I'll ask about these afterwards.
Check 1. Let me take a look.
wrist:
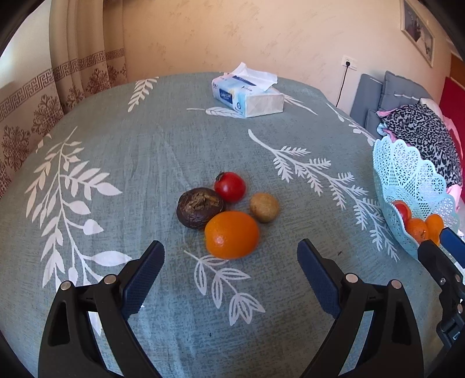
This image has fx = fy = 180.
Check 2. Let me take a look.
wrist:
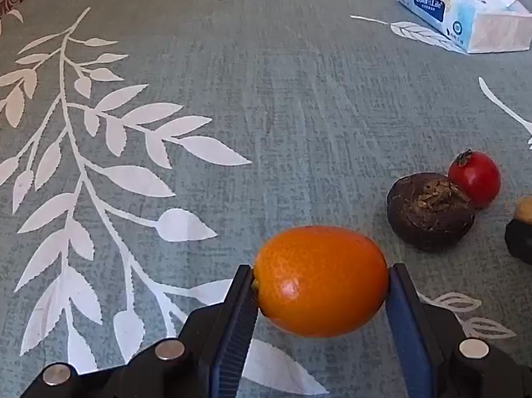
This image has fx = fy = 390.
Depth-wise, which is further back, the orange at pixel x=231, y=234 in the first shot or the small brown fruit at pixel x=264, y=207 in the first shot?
Of the orange at pixel x=231, y=234 in the first shot and the small brown fruit at pixel x=264, y=207 in the first shot, the more distant from the viewpoint is the small brown fruit.
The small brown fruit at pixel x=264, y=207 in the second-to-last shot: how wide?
The width of the small brown fruit at pixel x=264, y=207 in the second-to-last shot is 2.7 cm.
